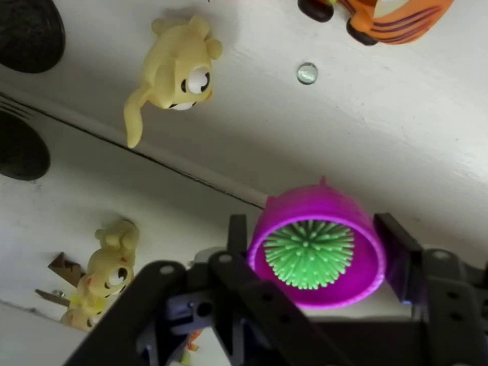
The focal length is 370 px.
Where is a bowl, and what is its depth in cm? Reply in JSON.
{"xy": [315, 203], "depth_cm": 15.3}
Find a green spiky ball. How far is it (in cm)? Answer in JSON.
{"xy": [308, 254], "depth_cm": 16.3}
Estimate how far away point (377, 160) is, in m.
0.385
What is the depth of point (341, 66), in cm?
33.0
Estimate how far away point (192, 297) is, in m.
0.114
